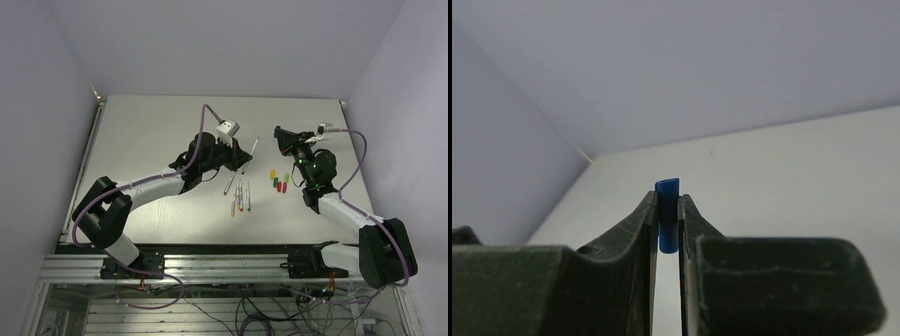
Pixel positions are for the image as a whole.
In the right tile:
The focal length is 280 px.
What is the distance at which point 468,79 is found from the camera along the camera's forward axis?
71.8cm

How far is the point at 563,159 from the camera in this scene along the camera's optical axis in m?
0.92

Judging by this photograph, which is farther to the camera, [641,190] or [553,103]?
[553,103]

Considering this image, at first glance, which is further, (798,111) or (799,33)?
(798,111)

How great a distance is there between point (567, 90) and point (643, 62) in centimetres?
27.9

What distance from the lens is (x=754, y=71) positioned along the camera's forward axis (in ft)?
1.69

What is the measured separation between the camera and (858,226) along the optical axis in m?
0.34

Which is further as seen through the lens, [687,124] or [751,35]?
[687,124]

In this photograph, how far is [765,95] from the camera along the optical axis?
543mm

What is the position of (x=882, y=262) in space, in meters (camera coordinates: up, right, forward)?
(-0.107, 0.224, 0.303)

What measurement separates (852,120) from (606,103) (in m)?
0.56

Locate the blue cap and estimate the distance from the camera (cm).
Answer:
[668, 186], 14.6 cm

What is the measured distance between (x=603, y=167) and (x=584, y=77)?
0.28 m

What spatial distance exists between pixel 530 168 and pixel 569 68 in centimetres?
34.0

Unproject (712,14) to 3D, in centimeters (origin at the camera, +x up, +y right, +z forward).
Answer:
(25.9, 5.2, 46.7)

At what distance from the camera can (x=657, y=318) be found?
0.39 m

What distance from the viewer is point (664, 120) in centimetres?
69.7

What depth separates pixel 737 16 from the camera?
17.88 inches
